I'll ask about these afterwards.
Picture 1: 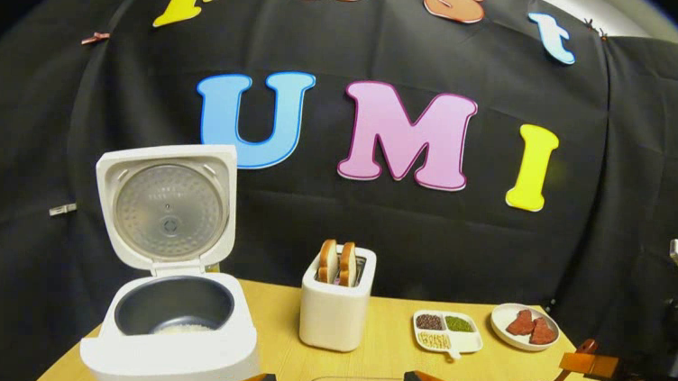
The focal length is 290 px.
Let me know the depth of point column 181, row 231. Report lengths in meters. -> 0.462 meters
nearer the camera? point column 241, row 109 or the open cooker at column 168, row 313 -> the open cooker at column 168, row 313
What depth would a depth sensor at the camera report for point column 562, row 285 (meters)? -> 0.811 meters
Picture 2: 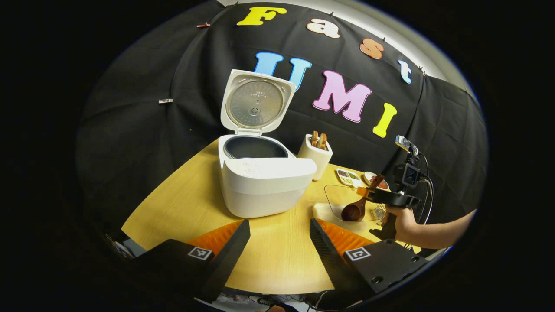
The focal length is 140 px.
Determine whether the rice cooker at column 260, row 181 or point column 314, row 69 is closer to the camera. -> the rice cooker at column 260, row 181
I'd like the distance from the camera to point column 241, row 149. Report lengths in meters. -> 0.480 meters
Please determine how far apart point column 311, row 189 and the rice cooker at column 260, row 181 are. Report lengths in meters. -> 0.372 meters
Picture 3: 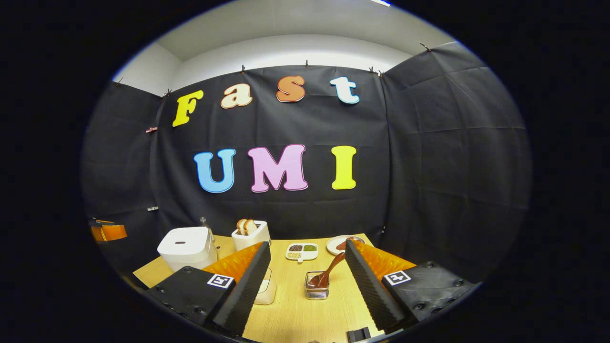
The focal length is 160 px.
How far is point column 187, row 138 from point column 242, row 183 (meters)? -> 0.569 meters
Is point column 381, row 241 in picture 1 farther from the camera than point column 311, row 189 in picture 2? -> yep
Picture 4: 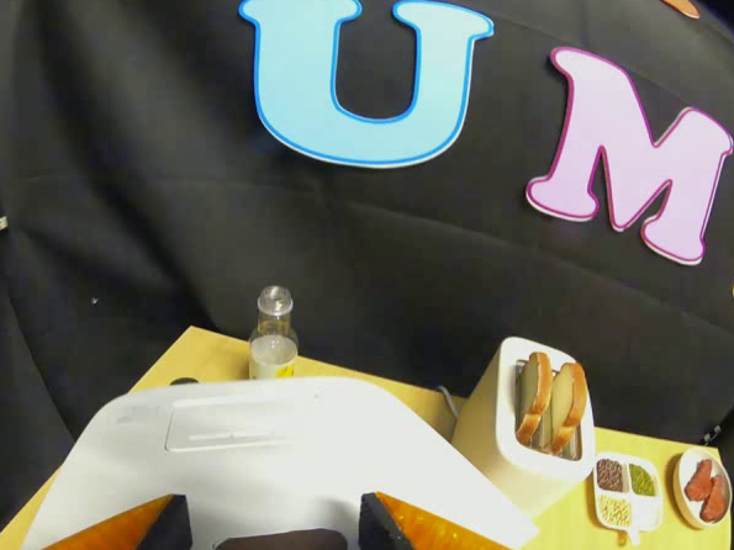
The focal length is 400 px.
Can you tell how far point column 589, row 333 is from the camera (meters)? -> 0.598 meters
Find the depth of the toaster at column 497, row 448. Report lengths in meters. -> 0.338 meters
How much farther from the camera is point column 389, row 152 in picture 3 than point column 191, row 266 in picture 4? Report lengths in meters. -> 0.430 meters
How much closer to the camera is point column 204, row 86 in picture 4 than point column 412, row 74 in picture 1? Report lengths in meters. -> 0.241 meters
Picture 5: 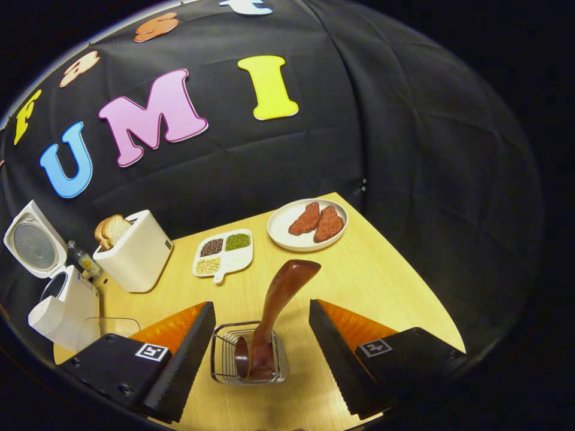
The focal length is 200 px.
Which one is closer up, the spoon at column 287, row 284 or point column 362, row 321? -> point column 362, row 321
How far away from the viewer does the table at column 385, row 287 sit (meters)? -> 0.283 meters
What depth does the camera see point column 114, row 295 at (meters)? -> 0.347 meters
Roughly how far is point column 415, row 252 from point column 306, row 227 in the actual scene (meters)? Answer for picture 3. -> 0.773 meters
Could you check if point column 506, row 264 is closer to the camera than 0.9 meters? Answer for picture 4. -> yep
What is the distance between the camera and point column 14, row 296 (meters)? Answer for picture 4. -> 0.552 meters
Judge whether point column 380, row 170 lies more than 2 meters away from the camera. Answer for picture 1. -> nope
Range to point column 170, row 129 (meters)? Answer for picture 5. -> 0.482 meters
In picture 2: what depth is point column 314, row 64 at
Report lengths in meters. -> 0.618 meters
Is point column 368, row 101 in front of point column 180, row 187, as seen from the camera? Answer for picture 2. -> nope
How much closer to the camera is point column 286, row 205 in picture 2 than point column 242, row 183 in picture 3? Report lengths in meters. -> 0.533 meters
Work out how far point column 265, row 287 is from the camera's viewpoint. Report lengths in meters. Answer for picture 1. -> 0.724 meters
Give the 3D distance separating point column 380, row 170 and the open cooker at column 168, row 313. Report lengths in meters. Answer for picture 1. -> 0.630 meters
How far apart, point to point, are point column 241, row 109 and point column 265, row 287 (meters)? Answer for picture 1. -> 0.566 meters
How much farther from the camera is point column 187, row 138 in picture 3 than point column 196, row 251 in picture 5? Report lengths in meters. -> 0.314 meters
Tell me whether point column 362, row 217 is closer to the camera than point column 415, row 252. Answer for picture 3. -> nope
